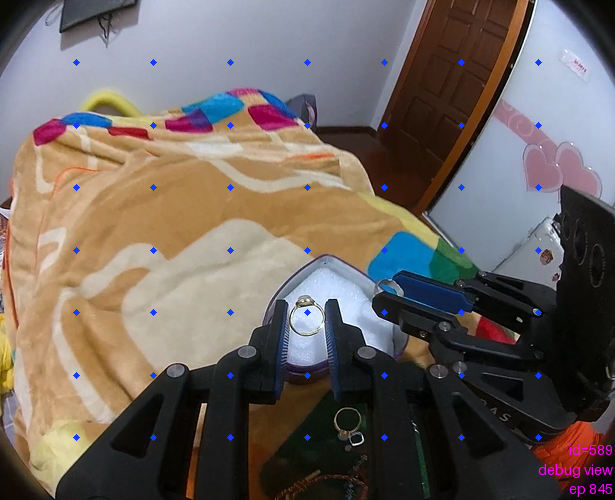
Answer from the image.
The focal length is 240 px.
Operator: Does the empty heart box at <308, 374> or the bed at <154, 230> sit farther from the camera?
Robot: The bed is further away.
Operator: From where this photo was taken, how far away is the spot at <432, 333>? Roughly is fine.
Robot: Somewhere near 4 in.
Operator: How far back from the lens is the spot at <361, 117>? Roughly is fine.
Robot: I'd estimate 72 in.
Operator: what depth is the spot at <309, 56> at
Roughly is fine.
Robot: I'd say 44 in.
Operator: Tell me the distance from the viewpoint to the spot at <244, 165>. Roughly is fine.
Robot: 11 in.
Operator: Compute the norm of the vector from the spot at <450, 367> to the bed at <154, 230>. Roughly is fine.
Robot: Somewhere around 9 in.
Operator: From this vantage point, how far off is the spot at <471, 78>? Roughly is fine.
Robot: 39 in or so.
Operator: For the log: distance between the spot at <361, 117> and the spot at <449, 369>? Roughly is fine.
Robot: Looks like 85 in.
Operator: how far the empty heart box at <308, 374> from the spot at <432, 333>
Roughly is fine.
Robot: The distance is about 3 in.
